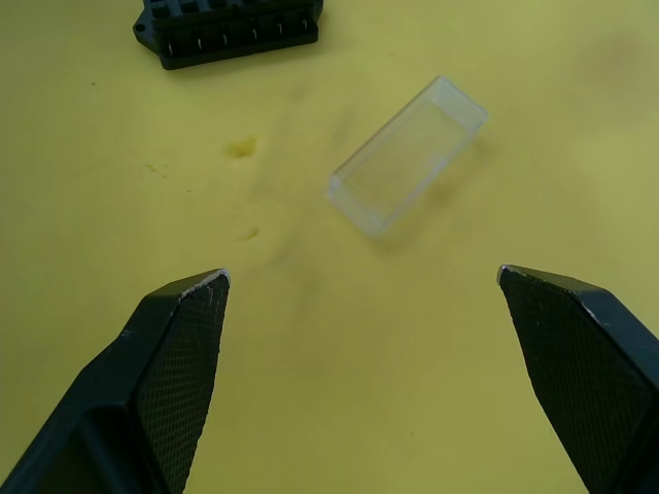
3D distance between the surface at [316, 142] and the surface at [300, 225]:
5 centimetres
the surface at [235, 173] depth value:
20 centimetres
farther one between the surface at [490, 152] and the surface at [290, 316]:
The surface at [490, 152]
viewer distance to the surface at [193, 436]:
8 centimetres
